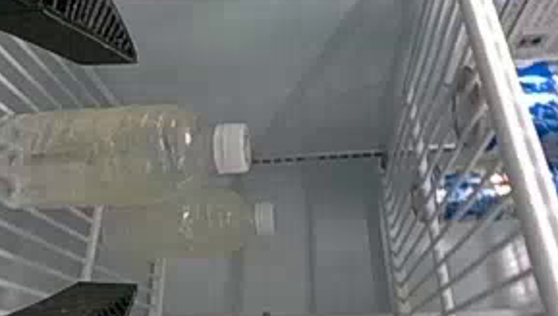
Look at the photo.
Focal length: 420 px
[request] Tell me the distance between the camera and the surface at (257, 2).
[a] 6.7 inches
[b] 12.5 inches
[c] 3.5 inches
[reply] b
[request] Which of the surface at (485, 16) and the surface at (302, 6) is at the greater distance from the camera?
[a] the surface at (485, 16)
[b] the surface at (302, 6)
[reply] b
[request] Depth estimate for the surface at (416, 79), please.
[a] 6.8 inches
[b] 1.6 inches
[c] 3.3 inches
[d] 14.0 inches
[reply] d
